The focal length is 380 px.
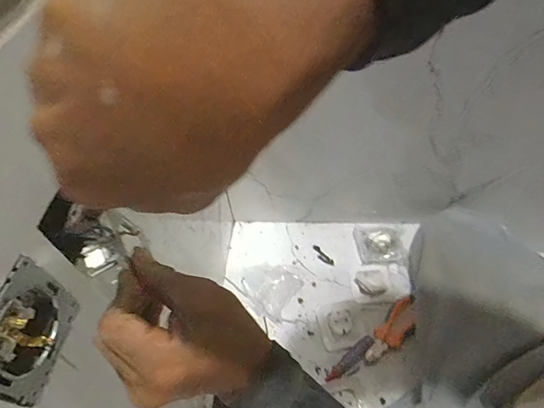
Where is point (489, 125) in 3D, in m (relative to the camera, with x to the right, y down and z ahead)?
(0.353, -0.127, 0.615)

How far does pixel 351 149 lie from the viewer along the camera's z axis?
0.74m

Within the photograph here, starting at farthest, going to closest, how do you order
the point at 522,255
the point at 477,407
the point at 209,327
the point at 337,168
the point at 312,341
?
the point at 337,168, the point at 312,341, the point at 522,255, the point at 477,407, the point at 209,327

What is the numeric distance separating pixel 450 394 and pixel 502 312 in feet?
0.48

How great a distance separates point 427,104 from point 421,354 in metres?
0.42

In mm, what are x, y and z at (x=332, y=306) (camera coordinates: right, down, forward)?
(117, 198, 730)

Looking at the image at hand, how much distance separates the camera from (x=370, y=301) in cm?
72.8

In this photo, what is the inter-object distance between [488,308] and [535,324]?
61mm

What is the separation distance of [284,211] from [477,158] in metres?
0.40

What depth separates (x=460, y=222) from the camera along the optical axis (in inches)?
26.04

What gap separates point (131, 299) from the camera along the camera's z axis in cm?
24.4

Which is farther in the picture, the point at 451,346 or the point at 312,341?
the point at 312,341

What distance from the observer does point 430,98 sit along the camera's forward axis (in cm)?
60.5

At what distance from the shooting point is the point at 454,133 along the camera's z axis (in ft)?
2.12

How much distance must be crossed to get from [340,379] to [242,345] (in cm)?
43.6

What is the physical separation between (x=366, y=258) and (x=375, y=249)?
2.6 cm

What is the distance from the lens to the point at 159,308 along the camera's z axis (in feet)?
0.83

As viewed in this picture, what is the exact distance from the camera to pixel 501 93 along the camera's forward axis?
56.5 centimetres

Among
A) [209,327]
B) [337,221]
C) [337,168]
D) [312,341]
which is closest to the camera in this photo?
[209,327]

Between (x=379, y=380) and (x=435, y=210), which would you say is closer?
(x=379, y=380)

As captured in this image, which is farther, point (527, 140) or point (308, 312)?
point (308, 312)

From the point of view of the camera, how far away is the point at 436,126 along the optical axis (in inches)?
25.37

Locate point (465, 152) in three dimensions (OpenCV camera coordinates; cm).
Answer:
(34.5, -9.1, 67.5)
